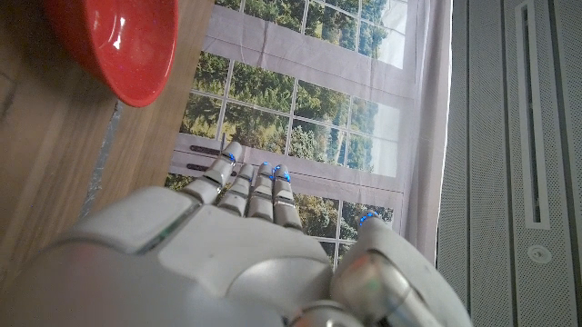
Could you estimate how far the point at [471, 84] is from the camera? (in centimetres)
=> ~135.4 centimetres.
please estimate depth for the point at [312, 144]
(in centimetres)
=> ~63.6 centimetres.
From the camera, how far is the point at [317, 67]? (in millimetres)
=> ~665 millimetres.
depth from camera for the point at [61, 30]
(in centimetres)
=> ~15.3 centimetres.
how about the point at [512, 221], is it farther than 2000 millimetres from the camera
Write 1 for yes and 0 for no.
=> 0
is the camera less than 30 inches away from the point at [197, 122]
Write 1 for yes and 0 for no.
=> 1
